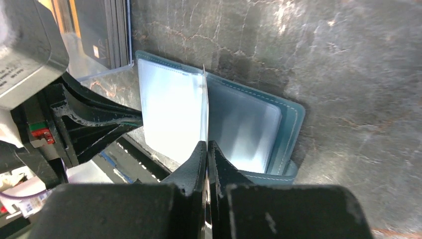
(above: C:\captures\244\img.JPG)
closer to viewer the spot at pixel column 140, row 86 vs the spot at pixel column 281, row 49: The spot at pixel column 281, row 49.
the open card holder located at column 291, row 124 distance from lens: 5.4 in.
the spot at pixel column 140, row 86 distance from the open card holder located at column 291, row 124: 5.5 in.
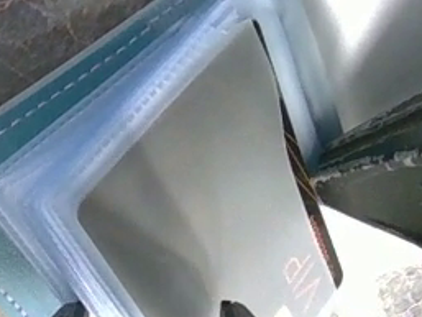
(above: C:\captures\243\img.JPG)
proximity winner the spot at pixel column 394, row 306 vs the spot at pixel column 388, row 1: The spot at pixel column 388, row 1.
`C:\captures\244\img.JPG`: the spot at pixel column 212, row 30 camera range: 5.8 in.
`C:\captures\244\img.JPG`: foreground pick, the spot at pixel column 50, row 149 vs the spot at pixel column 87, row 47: The spot at pixel column 50, row 149.
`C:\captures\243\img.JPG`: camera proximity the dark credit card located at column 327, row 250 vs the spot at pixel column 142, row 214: The spot at pixel column 142, row 214.
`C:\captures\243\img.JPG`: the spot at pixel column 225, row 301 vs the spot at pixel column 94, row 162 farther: The spot at pixel column 225, row 301.
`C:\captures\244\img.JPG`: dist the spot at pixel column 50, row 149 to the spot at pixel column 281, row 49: 6.3 in.
